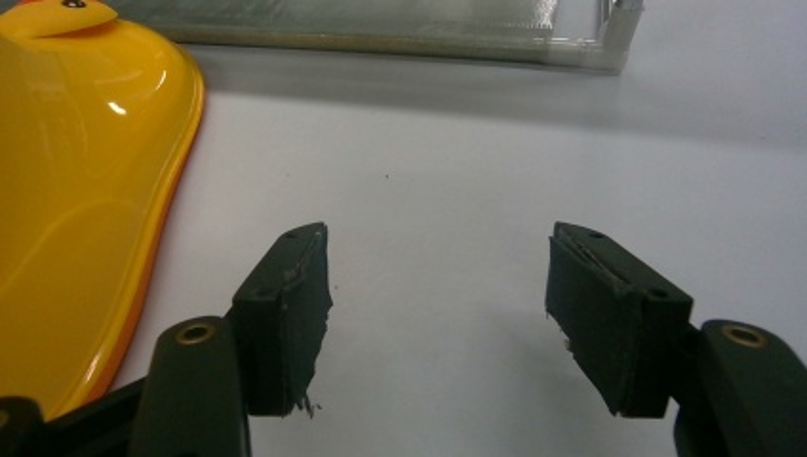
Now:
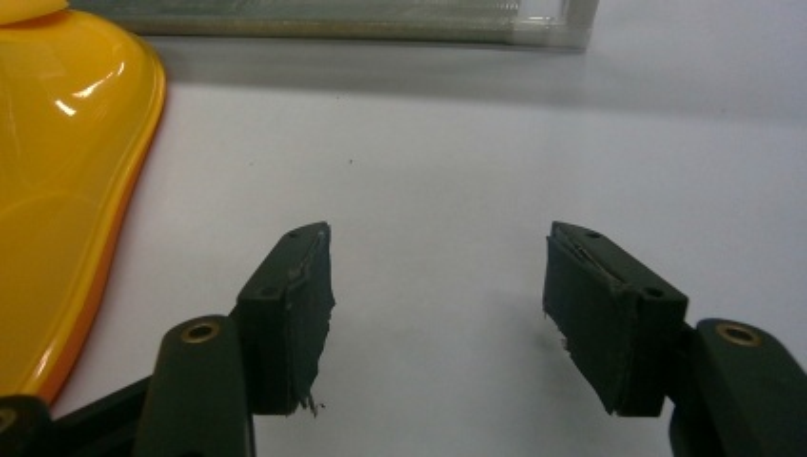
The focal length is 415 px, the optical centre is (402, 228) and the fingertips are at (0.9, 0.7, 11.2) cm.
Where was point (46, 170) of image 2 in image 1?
[92, 174]
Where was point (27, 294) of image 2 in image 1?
[75, 297]
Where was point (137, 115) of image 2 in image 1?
[179, 122]
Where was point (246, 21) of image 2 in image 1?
[283, 33]
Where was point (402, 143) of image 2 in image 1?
[434, 159]
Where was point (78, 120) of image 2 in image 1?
[125, 128]
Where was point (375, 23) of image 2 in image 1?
[411, 39]
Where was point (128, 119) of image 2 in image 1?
[169, 126]
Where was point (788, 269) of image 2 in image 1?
out of view
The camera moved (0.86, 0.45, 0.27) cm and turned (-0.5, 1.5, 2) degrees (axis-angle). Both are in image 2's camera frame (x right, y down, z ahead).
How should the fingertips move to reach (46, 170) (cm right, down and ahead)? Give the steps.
In image 1: (92, 174)
Lens distortion: small
Corrected for the turn = (92, 174) rotated by (0.5, -1.5, -2) degrees = (73, 180)
Disparity in x = 73 - 46 = 27 px
Pixels from centre = 73 - 402 = -329 px
Depth = (focal length · move right - pixels from centre · move ahead) / disparity = (415 · 0.86 - (-329) · 0.27) / 27 = (356.9 - (-88.83)) / 27 = 445.73 / 27 = 16.5 cm
Right of the camera = (x - centre x) · depth / focal length = (46 - 402) · 16.5 / 415 = -14.2 cm
Down from the camera = (y - centre y) · depth / focal length = (170 - 228) · 16.5 / 415 = -2.3 cm
Offset = (right, down, depth) - fingertips = (-14.2, -2.3, 16.5) - (0.9, 0.7, 11.2) = (-15.1, -3.0, 5.3) cm
Would closing now pinch that exact spot? no
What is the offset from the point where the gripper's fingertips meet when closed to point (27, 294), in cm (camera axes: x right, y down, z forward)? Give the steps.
In image 1: (75, 297)
Lens distortion: small
Corrected for the turn = (75, 297) rotated by (0.5, -1.5, -2) degrees = (60, 306)
Disparity in x = 60 - 27 = 33 px
Pixels from centre = 60 - 402 = -342 px
Depth = (focal length · move right - pixels from centre · move ahead) / disparity = (415 · 0.86 - (-342) · 0.27) / 33 = (356.9 - (-92.34)) / 33 = 449.24 / 33 = 13.6 cm
Right of the camera = (x - centre x) · depth / focal length = (27 - 402) · 13.6 / 415 = -12.3 cm
Down from the camera = (y - centre y) · depth / focal length = (294 - 228) · 13.6 / 415 = 2.2 cm
Offset = (right, down, depth) - fingertips = (-12.3, 2.2, 13.6) - (0.9, 0.7, 11.2) = (-13.2, 1.5, 2.4) cm
Would closing now pinch that exact spot? no
